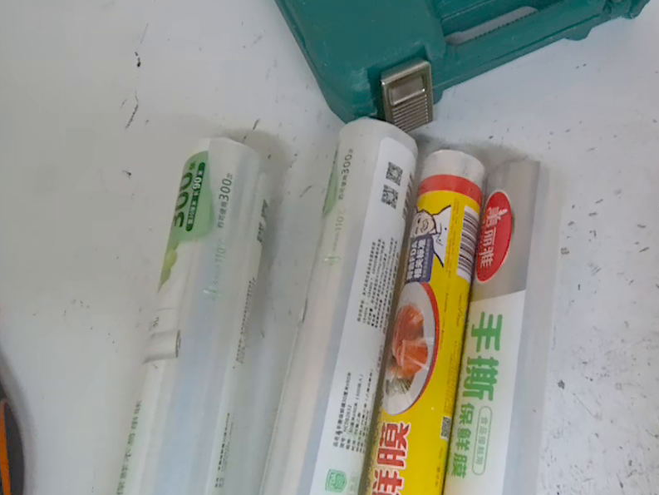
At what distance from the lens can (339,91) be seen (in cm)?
34.0

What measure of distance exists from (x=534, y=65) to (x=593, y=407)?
0.225 metres

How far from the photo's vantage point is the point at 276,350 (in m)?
0.333

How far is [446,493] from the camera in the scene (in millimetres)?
265

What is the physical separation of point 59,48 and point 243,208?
0.622 feet

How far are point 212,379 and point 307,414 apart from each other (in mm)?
52

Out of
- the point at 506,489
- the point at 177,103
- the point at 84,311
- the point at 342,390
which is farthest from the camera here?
the point at 177,103

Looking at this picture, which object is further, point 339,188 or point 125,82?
point 125,82

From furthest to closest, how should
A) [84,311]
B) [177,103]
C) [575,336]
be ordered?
[177,103] > [84,311] > [575,336]

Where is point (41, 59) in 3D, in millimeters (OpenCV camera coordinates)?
(-179, -110, 420)

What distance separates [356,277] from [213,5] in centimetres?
23.1

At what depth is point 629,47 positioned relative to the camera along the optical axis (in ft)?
1.265

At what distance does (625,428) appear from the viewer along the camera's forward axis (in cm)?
29.3

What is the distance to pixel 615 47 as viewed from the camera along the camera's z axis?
386 mm

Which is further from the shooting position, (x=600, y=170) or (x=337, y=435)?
(x=600, y=170)

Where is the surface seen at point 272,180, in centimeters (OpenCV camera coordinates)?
(-3.2, -3.7, 37.3)

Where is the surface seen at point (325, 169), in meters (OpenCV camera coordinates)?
(0.001, -0.045, 0.372)

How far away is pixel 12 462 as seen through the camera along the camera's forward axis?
1.017 ft

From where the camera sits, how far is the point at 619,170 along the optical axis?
1.155 ft

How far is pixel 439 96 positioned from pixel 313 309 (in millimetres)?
163

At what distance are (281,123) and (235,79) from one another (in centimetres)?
4.4

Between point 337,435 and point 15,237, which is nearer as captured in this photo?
point 337,435

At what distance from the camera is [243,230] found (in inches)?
12.52
